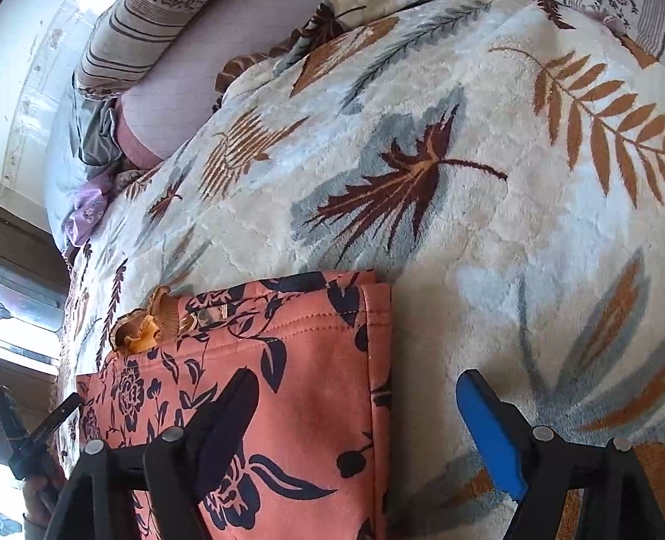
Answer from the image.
Input: From the camera, how far is the surface at [364, 209]?
Options: 36 cm | 18 cm
Output: 18 cm
Input: Given 7.4 cm, is the surface at [324, 441] nearer the camera than that?
Options: Yes | No
Output: No
Input: distance from the surface at [342, 290] to the surface at [171, 414]?
Options: 16 cm | 34 cm
Output: 16 cm
Input: distance between the surface at [516, 270] and the surface at [324, 441]?
Options: 23 cm | 49 cm | 11 cm
Output: 11 cm
Input: So which is further, the surface at [402, 423] or the surface at [348, 480]?
Options: the surface at [348, 480] | the surface at [402, 423]
Output: the surface at [402, 423]
Input: Estimate the distance from the camera to the surface at [171, 414].
Options: 7 cm | 18 cm | 11 cm | 29 cm
Output: 18 cm
Input: Find the distance between the surface at [348, 480] and the surface at [364, 209].
Options: 15 cm | 71 cm | 25 cm | 42 cm
Output: 15 cm
